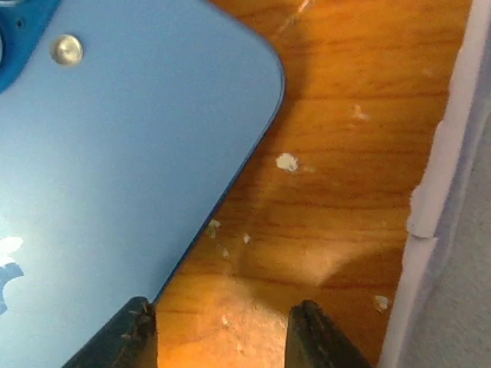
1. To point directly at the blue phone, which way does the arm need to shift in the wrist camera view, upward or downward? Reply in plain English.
Move the hand up.
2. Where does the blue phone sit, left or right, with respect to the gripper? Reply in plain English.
The answer is left.
